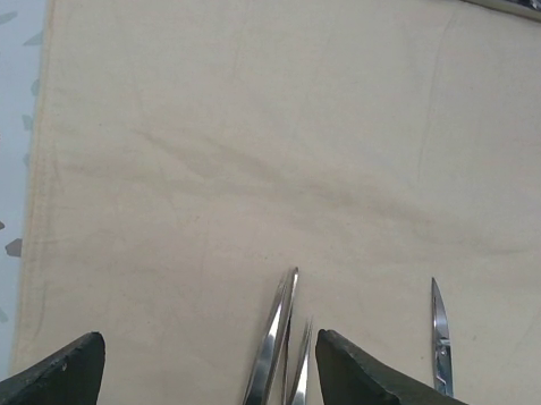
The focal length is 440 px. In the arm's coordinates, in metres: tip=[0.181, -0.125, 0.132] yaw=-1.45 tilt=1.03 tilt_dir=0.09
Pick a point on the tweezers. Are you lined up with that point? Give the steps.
Tweezers: pixel (271, 345)
Going straight down, the gripper lands at: (206, 346)
Offset right in the picture ≈ 0.038 m
Offset up in the picture ≈ 0.000 m
Picture right, in the arm's axes = (cos(yaw), sin(yaw)) = (cos(-1.45), sin(-1.45)) = (0.121, -0.993)
Picture up, in the arm's axes = (-sin(yaw), cos(yaw)) = (0.993, 0.121)
Move = offset right × picture right + offset up × picture up = 0.038 × (0.121, -0.993) + 0.000 × (0.993, 0.121) = (0.005, -0.038) m
Goal = tip + move = (0.181, -0.125) + (0.005, -0.038) = (0.186, -0.163) m
Distance to move = √(0.005² + (-0.038)²) = 0.038 m
Lined up (within 0.02 m)? 0.038 ≥ 0.02, so no
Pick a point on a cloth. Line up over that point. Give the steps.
Cloth: pixel (380, 143)
Going straight down, the gripper lands at: (206, 346)
Offset right in the picture ≈ 0.114 m
Offset up in the picture ≈ 0.133 m
Picture right, in the arm's axes = (cos(yaw), sin(yaw)) = (cos(-1.45), sin(-1.45)) = (0.121, -0.993)
Picture up, in the arm's axes = (-sin(yaw), cos(yaw)) = (0.993, 0.121)
Move = offset right × picture right + offset up × picture up = 0.114 × (0.121, -0.993) + 0.133 × (0.993, 0.121) = (0.146, -0.097) m
Goal = tip + move = (0.181, -0.125) + (0.146, -0.097) = (0.327, -0.222) m
Distance to move = √(0.146² + (-0.097)²) = 0.175 m
Lined up before moving (within 0.02 m)? 0.175 ≥ 0.02, so no
